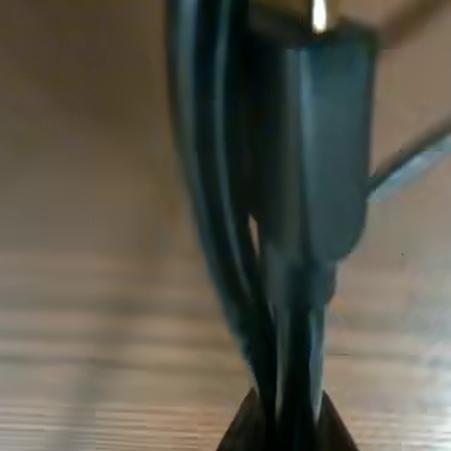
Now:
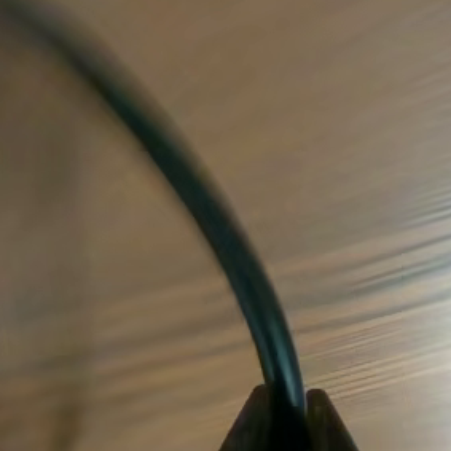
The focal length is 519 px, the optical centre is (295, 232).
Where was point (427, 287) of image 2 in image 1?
out of view
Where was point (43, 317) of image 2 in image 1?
[131, 246]
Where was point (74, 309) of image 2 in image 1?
[168, 248]
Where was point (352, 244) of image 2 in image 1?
out of view
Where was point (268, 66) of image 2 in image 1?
out of view
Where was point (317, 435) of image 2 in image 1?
on the gripper
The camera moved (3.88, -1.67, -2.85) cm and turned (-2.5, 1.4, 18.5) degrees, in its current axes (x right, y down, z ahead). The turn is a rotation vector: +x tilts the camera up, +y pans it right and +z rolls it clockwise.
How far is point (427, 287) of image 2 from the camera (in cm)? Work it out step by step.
Same point in image 1: out of view, so can't triangulate
Depth by eye ≈ 18.3 cm
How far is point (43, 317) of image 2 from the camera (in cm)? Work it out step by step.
Same point in image 1: (131, 246)
Lens distortion: small
Corrected for the turn = (131, 246) rotated by (2.5, -1.4, -18.5) degrees = (127, 277)
Parallax in x = 127 - 43 = 84 px
Pixels from centre = 127 - 295 = -168 px
Depth = (focal length · move right - pixels from centre · move ahead) / parallax = (519 · 3.88 - (-168) · (-2.85)) / 84 = (2013.72 - 478.8) / 84 = 1534.92 / 84 = 18.3 cm
